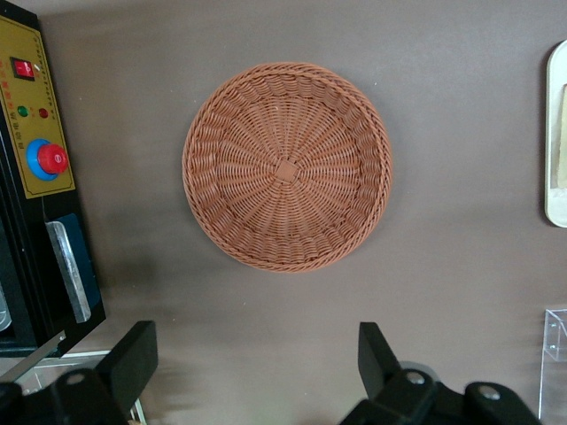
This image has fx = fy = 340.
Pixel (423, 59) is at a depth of 47.6 centimeters.
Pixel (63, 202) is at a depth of 50.9 centimeters.
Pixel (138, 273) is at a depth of 59.6 centimeters.
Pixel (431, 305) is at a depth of 57.0 centimeters.
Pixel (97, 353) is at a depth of 64.1 centimeters.
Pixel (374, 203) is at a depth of 47.7 centimeters.
